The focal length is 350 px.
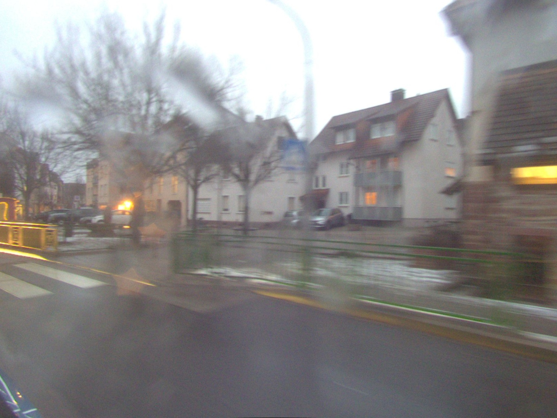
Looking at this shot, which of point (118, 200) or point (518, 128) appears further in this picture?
point (118, 200)

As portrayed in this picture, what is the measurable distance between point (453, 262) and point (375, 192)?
21.7 meters

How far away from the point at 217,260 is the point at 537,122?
833 centimetres

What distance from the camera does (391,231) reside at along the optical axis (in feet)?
83.9

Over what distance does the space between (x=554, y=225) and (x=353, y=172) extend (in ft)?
80.8

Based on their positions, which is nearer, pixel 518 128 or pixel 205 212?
pixel 518 128

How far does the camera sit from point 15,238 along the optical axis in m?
13.1

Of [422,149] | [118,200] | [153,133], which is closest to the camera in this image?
[153,133]

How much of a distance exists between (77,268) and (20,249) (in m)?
4.98

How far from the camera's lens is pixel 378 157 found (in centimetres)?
2789

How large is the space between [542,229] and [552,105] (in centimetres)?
292

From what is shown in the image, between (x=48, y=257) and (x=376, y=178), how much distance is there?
23.0 m

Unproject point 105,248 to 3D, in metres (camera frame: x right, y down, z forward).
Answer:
(-6.43, 1.41, 12.91)

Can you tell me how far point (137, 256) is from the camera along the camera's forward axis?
10.8 metres

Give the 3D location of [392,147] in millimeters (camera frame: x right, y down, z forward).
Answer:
(8823, -4642, 26908)

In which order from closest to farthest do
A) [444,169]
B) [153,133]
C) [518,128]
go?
1. [518,128]
2. [153,133]
3. [444,169]

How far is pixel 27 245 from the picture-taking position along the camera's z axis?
41.2 feet

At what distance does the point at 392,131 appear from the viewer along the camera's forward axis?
28272mm

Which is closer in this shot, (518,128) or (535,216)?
(535,216)

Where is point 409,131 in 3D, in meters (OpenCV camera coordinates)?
(10.24, -5.90, 27.19)

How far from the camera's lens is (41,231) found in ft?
42.1

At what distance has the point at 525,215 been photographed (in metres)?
7.02

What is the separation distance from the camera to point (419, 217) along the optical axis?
27.2m
